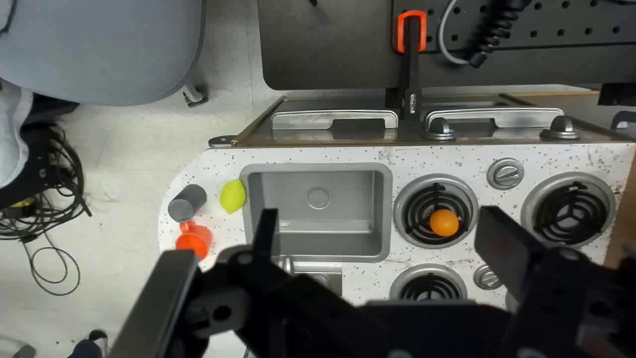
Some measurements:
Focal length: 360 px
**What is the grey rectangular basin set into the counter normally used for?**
Washing dishes or food

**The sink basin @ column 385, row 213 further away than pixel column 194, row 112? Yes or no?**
no

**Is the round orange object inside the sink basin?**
No, it is resting on one of the stove burners.

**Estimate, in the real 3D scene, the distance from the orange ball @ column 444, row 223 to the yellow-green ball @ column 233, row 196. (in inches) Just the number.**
13.4

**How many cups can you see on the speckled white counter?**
Two cups

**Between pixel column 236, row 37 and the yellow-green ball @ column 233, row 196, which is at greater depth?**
pixel column 236, row 37

